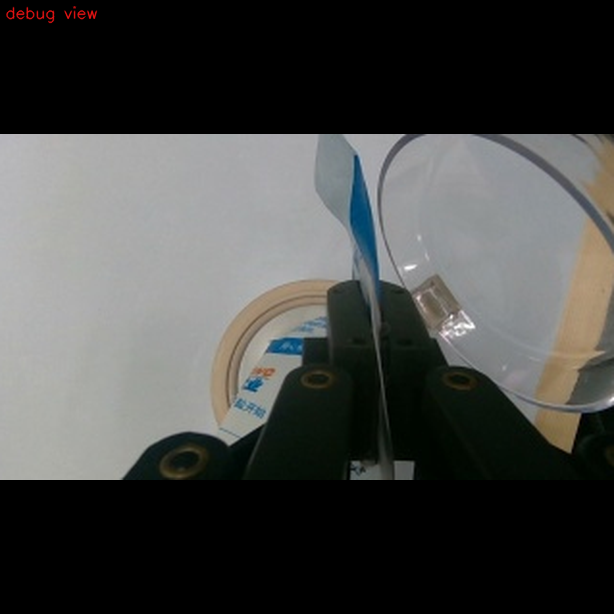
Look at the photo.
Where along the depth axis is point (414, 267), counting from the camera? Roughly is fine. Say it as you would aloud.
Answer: Fourteen centimetres
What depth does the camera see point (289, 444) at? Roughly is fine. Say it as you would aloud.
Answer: Six centimetres
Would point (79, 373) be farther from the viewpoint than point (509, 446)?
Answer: Yes
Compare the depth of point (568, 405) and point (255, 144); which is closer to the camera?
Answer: Point (568, 405)
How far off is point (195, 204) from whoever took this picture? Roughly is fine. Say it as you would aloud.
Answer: Twenty-six centimetres
